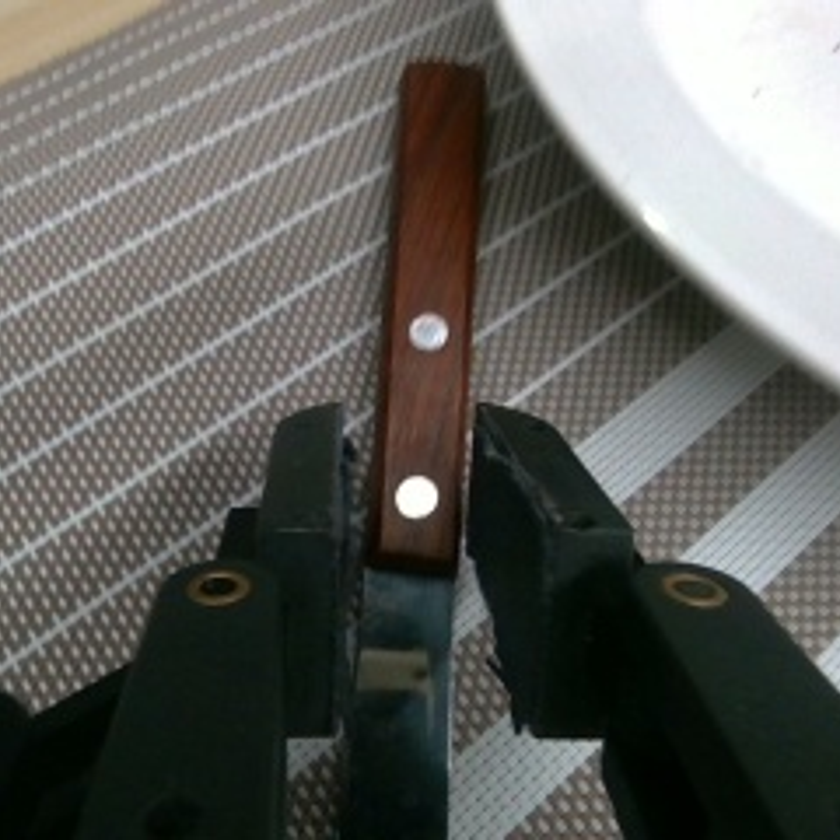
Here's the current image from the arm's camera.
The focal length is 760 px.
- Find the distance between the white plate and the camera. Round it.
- 14 centimeters
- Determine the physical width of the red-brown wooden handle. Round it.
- 1 centimeter
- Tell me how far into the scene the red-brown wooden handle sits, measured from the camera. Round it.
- 13 centimeters
